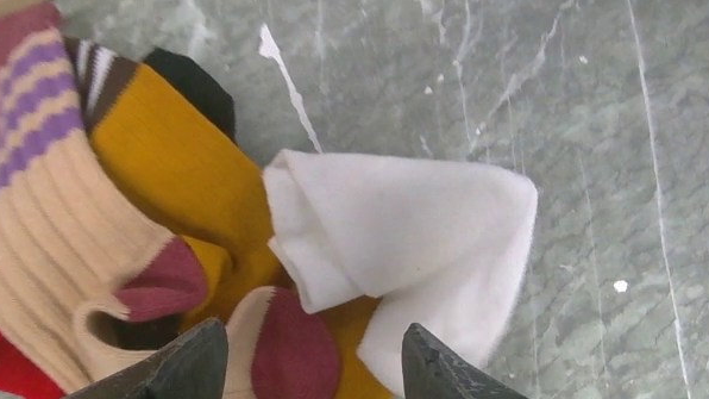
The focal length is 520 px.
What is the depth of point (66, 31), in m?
0.280
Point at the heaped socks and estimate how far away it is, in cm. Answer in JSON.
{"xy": [189, 207], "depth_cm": 21.9}
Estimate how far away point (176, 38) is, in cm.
28.3
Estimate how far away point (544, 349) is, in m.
0.257
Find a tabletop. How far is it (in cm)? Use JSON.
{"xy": [606, 123], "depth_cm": 28.5}
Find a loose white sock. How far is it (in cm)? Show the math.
Position in the image: (414, 235)
Endpoints: (285, 267), (521, 285)
Apparent size = √((521 - 285)² + (285 - 267)²) = 237 px
True size ≈ 9.8 cm
Distance = focal length · true size / apparent size = 520 · 9.8 / 237 = 21.5 cm
